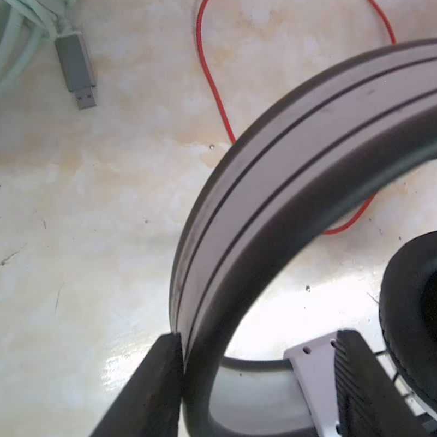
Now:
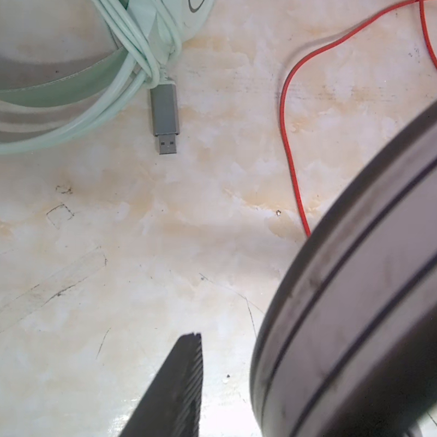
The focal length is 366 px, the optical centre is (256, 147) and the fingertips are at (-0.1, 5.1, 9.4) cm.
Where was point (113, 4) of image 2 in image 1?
out of view
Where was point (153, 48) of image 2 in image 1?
out of view
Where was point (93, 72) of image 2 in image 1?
out of view
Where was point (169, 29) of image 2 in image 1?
out of view
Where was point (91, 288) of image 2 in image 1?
[35, 251]
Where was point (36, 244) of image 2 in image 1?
out of view
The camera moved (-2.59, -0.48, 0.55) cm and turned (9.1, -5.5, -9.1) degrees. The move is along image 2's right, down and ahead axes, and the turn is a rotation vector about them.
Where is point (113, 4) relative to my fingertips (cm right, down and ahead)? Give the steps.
In image 1: out of view, so can't triangulate
Depth ≈ 18.5 cm
Right of the camera ≈ -7.3 cm
Down from the camera ≈ -6.7 cm
Offset = (right, down, depth) − fingertips = (-7.3, -6.7, 18.5) − (-0.1, 5.1, 9.4) = (-7.2, -11.8, 9.1) cm
If I closed now, would that point be between the fingertips? no
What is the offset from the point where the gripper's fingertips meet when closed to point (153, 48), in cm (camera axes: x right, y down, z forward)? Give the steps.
In image 1: out of view, so can't triangulate
Depth ≈ 20.6 cm
Right of the camera ≈ -5.8 cm
Down from the camera ≈ -5.2 cm
Offset = (right, down, depth) − fingertips = (-5.8, -5.2, 20.6) − (-0.1, 5.1, 9.4) = (-5.7, -10.3, 11.2) cm
If I closed now, would that point be between the fingertips? no
